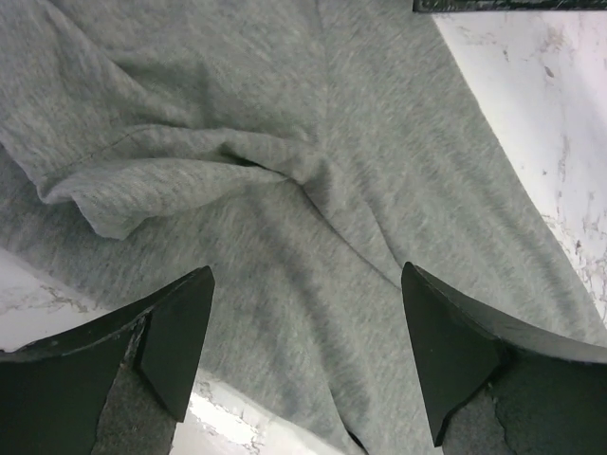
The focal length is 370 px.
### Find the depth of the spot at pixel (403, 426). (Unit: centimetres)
~23.2 centimetres

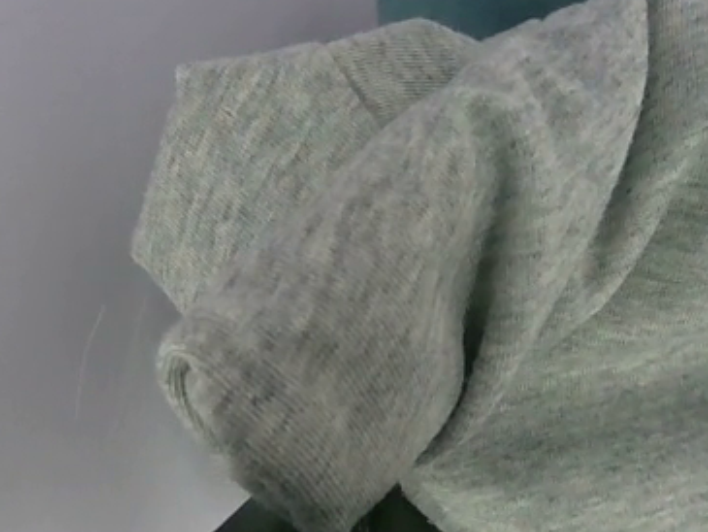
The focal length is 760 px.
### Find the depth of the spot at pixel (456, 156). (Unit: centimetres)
~11.4 centimetres

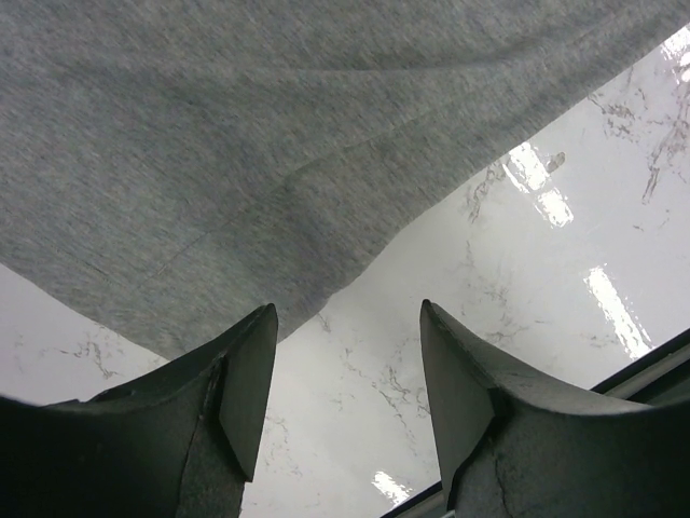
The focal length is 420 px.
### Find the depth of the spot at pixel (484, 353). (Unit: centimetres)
~9.8 centimetres

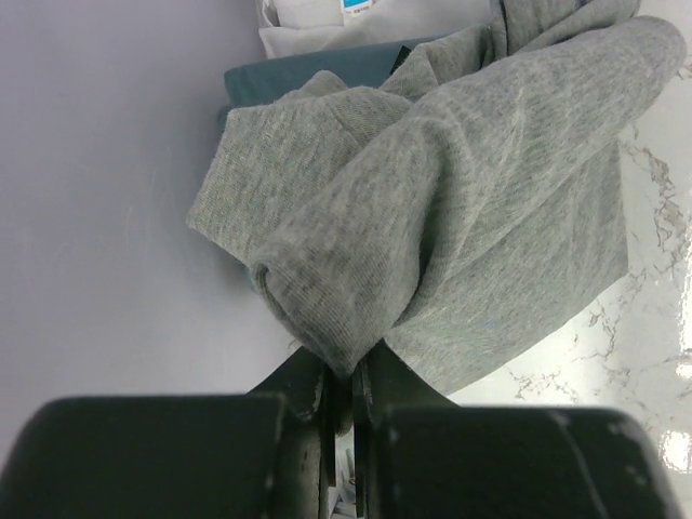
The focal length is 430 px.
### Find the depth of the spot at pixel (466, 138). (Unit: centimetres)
~11.9 centimetres

